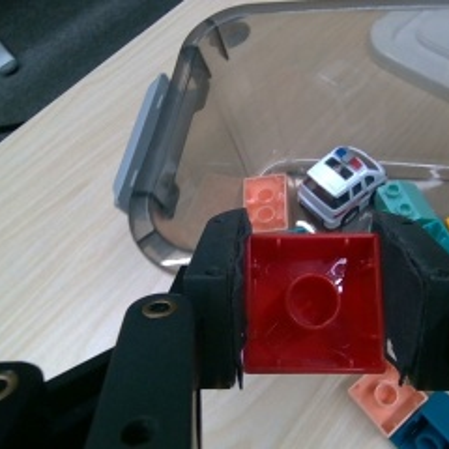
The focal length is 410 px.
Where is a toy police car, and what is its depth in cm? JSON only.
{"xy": [343, 182], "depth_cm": 26.9}
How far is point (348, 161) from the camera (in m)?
0.274
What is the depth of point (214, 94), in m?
0.247
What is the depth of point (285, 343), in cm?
9.1
